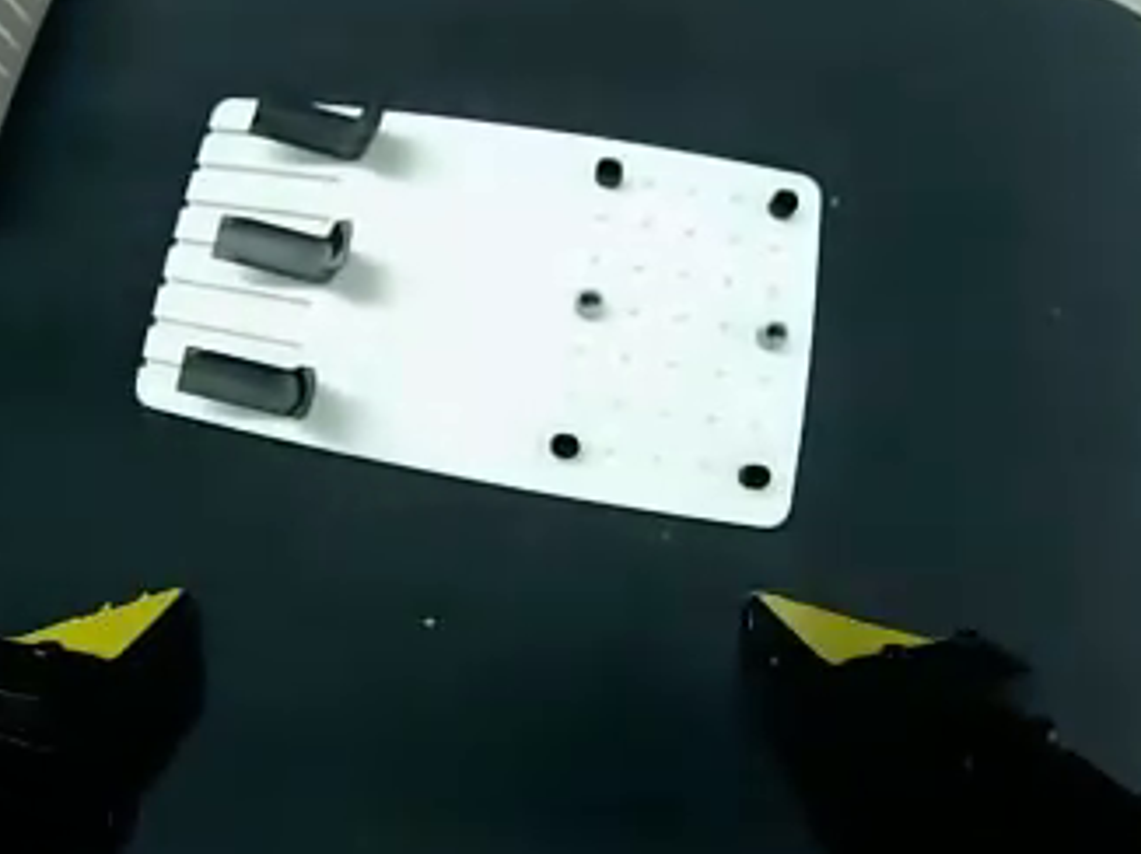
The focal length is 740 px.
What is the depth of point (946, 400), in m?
0.292
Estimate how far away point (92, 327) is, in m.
0.344
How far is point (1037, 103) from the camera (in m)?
0.316
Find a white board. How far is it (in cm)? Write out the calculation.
Pixel: (453, 355)
Edge pixels: (457, 478), (521, 130)
Size in the image = √((521 − 457)² + (478 − 130)²) = 354 px
True size ≈ 15.9 cm
Depth = focal length × true size ÷ size in the image = 740 × 15.9 ÷ 354 = 33.2 cm
